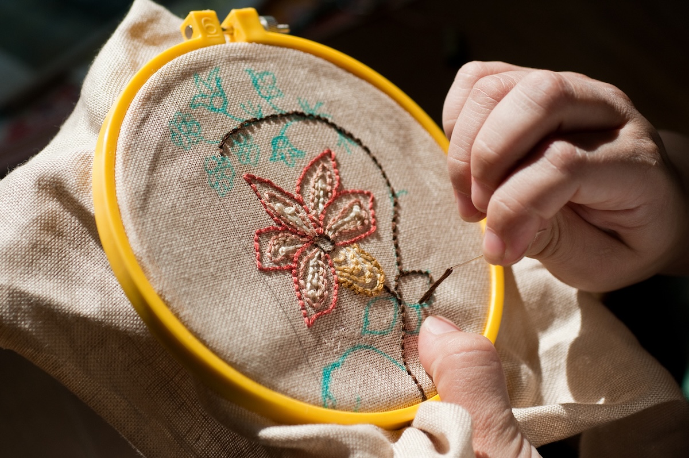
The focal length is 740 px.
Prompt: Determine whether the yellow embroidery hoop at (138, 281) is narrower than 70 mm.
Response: no

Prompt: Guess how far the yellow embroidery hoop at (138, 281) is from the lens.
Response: Maybe 0.228 m.

